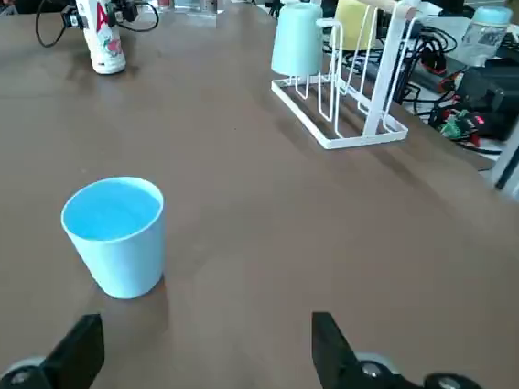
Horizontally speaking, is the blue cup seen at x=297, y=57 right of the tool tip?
yes
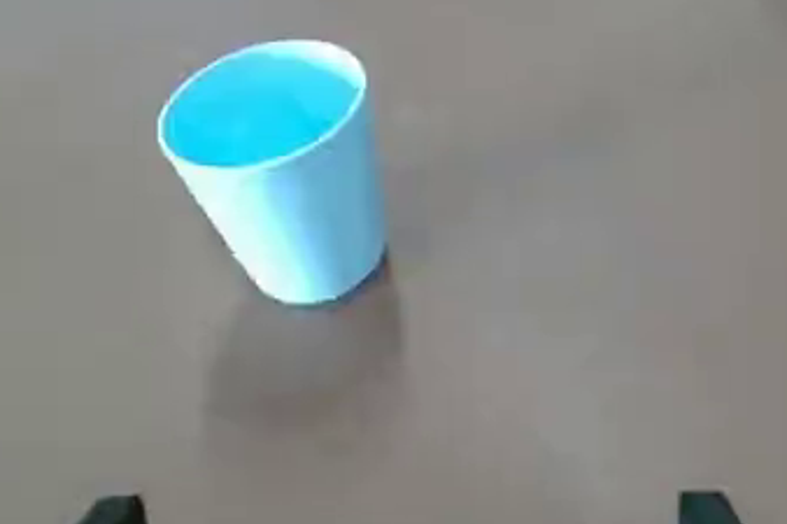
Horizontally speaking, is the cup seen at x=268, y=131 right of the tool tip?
no
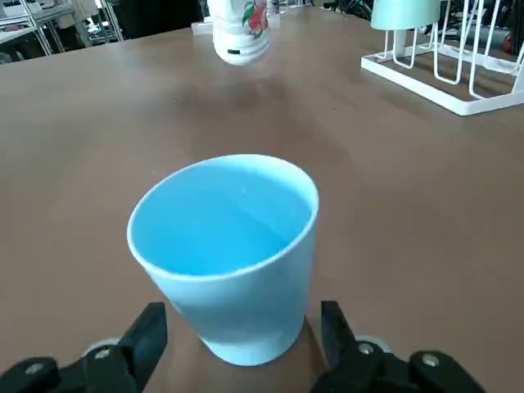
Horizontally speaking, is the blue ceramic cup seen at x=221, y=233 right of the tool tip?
no
